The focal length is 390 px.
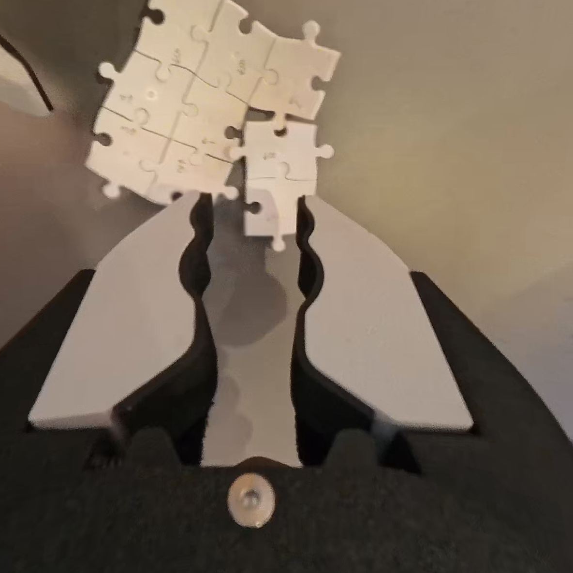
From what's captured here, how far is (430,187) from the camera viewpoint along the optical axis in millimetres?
177

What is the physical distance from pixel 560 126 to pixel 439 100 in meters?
0.058

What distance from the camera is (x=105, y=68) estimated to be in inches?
5.23

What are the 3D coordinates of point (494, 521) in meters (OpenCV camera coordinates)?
(0.026, 0.029, 0.058)

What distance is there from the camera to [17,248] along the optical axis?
6.23 inches

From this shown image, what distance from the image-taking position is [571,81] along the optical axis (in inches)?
6.73

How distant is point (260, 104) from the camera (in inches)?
5.85

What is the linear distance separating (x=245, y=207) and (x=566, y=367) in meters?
0.178

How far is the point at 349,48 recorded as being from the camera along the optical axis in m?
0.154

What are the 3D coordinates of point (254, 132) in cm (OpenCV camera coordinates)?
(-1.4, -6.4, 15.1)

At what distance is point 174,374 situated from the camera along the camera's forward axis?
0.070 metres

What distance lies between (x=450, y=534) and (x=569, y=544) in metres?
0.017

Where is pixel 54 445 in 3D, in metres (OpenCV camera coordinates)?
(-0.035, 0.023, 0.060)

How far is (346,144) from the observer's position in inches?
6.52

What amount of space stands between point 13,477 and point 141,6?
16.2cm

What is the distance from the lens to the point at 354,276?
0.307ft
